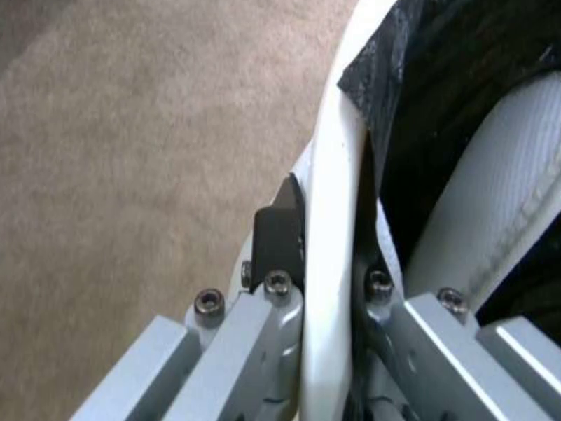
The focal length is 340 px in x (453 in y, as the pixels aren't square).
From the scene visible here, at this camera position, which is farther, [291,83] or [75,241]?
[291,83]

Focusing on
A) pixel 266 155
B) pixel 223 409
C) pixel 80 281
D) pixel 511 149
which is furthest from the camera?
pixel 266 155

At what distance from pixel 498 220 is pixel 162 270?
0.396 metres

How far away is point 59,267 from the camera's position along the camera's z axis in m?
0.423

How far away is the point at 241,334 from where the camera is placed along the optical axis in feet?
0.242

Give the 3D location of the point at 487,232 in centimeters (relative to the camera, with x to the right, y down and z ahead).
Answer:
(9.9, 0.8, 16.5)

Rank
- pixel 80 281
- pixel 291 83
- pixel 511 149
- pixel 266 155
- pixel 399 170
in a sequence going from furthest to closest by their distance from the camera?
pixel 291 83 > pixel 266 155 > pixel 80 281 > pixel 399 170 > pixel 511 149

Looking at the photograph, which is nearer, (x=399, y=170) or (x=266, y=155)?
(x=399, y=170)

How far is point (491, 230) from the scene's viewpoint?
164 millimetres

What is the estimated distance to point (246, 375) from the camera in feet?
0.228

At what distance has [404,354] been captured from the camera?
0.081 m

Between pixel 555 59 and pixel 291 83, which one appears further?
pixel 291 83

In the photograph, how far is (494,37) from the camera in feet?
0.511

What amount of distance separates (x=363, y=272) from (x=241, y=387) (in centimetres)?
4.3

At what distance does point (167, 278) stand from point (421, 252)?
35.0cm

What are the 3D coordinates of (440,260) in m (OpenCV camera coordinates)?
(0.084, 0.020, 0.182)

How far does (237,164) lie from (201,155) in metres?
0.057

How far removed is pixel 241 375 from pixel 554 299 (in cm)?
20.9

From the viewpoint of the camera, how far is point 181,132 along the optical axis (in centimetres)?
54.5

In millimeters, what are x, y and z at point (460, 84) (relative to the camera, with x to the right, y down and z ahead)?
(90, -47, 171)

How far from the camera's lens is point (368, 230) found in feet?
0.336

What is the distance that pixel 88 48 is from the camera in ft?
1.846

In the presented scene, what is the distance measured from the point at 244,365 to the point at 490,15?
0.151m
